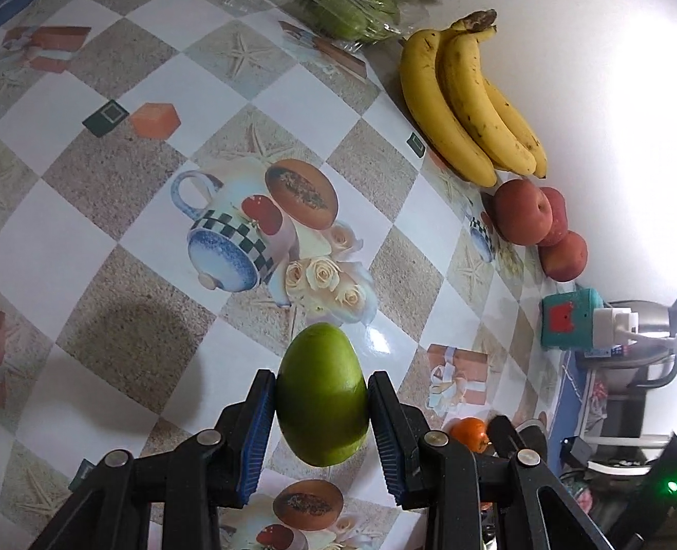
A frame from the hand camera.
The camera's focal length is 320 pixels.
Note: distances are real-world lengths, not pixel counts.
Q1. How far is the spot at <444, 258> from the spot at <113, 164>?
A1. About 24.5 cm.

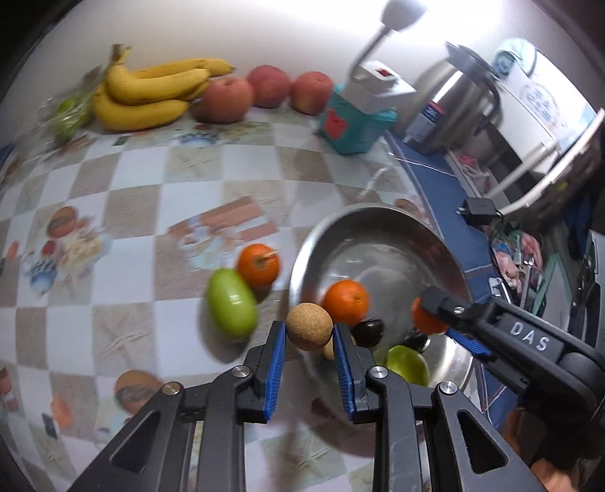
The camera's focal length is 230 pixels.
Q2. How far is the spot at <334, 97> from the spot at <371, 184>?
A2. About 13.2 cm.

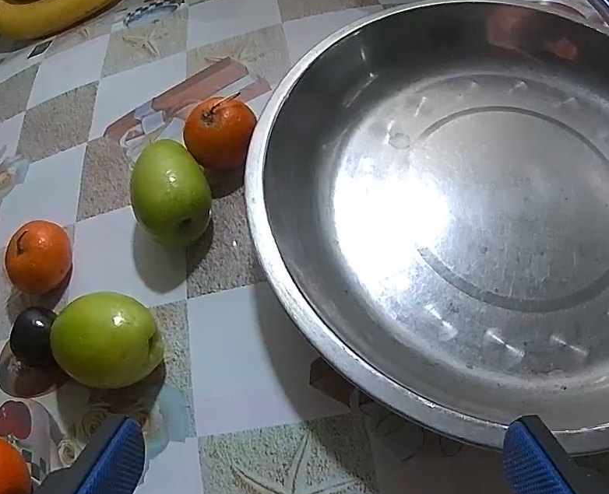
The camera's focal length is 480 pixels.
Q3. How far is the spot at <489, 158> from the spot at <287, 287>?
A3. About 12.1 cm.

